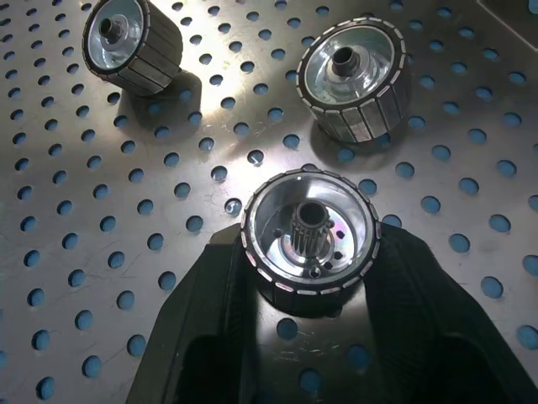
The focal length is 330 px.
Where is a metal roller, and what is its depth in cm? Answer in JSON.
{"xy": [354, 77], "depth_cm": 10.4}
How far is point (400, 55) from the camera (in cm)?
10.0
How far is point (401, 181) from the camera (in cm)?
11.2
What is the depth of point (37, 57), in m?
0.166
